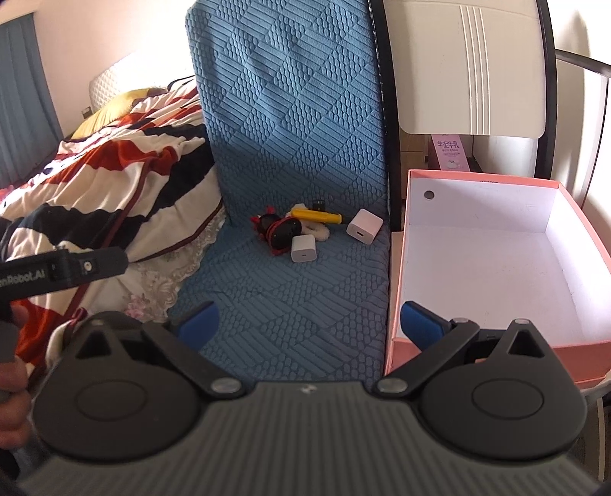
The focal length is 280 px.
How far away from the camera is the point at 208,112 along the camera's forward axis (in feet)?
1.714

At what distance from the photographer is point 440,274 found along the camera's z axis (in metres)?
0.423

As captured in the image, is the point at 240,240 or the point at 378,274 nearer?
the point at 378,274

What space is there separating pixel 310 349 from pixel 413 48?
0.492 m

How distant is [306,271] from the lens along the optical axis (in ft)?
1.601

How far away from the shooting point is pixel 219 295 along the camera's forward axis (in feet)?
1.553

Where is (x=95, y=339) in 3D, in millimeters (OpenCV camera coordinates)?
(-68, 33, 66)

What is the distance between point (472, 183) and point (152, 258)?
575mm

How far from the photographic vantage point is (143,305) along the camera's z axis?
0.402 m

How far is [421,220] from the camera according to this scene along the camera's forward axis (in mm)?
523

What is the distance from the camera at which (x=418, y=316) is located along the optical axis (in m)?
0.107

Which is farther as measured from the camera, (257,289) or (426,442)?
(257,289)

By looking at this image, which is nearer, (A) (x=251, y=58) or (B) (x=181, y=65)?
(A) (x=251, y=58)

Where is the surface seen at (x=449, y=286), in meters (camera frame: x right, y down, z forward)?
(0.218, 0.079, 0.399)

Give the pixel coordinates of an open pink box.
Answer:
(401, 297)

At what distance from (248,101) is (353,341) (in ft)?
1.523

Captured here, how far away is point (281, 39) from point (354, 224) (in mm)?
367

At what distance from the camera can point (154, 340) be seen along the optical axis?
71mm
